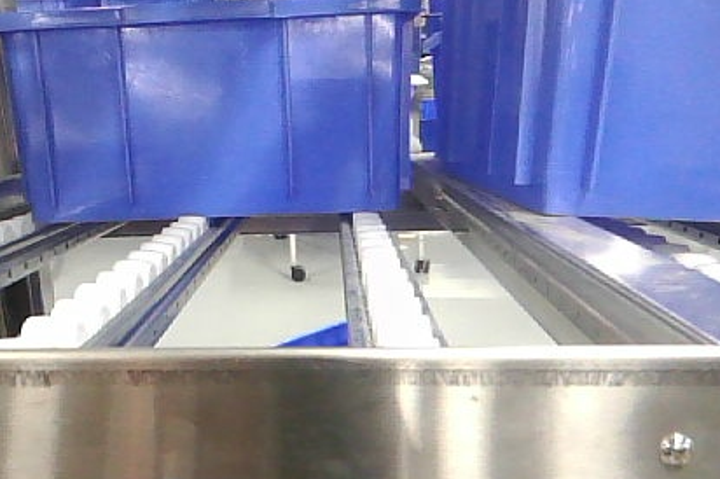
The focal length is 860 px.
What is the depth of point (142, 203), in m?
0.719
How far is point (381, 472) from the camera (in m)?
0.234
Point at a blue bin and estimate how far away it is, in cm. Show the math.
Location: (252, 105)
Edge pixels: (16, 117), (407, 101)
Size in the image = sqrt((407 - 16)^2 + (117 - 101)^2) = 391 px
Physical size ≈ 31.5 cm
Distance = focal length * physical size / size in the image = 860 * 31.5 / 391 = 69.3 cm
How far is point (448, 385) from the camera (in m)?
0.225
